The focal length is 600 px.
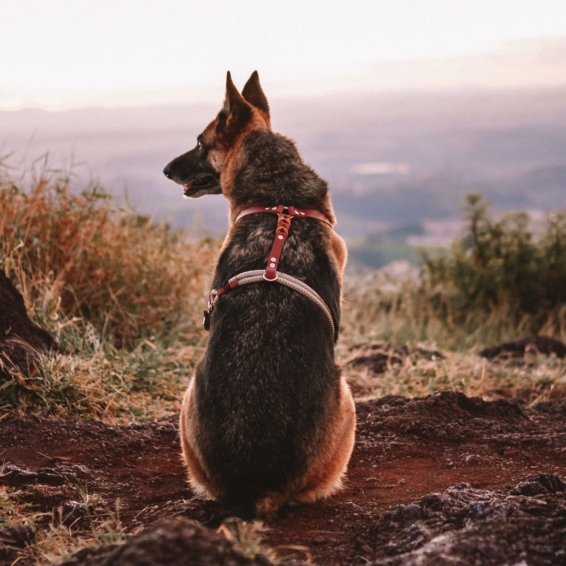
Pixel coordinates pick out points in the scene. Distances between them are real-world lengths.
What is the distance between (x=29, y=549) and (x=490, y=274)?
29.5 feet

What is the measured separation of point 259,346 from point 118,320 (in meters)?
4.09

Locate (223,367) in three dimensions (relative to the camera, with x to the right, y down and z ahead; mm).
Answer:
(-296, 422, 2980)

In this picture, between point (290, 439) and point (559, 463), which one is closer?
point (290, 439)

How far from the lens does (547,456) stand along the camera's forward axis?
4020mm

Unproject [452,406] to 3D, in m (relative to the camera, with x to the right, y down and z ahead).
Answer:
(1.34, 0.97, 4.71)

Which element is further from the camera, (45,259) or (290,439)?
(45,259)

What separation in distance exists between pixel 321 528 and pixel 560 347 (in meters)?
6.01

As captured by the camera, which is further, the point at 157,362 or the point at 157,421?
the point at 157,362

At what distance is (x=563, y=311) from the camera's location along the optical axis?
998 cm

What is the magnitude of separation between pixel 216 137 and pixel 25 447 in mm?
2568

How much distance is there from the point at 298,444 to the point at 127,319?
13.4ft

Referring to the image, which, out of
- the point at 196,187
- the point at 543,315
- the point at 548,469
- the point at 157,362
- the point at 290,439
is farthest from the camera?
the point at 543,315

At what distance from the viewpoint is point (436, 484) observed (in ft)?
11.7

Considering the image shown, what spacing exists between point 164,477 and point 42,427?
1.14 m

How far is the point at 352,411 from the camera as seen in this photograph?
3.35 meters

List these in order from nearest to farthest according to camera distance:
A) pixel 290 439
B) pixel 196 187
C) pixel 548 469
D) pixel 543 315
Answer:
pixel 290 439
pixel 548 469
pixel 196 187
pixel 543 315

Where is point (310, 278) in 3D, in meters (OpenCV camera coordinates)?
(0.15, -0.02, 3.18)

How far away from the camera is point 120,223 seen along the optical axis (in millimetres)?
7848

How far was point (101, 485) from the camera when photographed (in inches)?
144

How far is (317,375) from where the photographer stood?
118 inches

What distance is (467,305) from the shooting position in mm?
10516

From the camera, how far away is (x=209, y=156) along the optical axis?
444 cm
